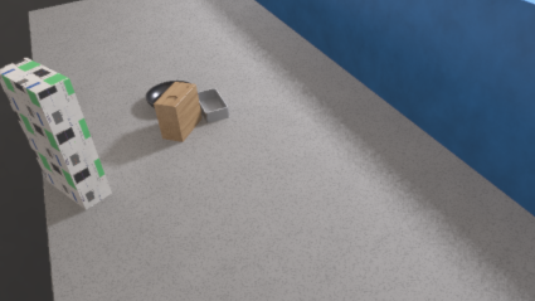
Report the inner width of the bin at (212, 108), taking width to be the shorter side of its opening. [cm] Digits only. 4.3
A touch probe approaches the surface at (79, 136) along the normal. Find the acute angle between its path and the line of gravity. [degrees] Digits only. 90
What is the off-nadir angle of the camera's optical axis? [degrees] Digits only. 54
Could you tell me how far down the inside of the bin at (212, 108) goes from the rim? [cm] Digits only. 2.1
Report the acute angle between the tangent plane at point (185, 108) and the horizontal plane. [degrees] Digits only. 90
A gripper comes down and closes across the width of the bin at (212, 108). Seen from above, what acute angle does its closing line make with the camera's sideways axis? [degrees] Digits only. 19
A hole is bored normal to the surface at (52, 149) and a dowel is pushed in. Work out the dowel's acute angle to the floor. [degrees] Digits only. 0
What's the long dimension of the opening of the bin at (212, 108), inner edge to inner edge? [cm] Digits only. 8.5
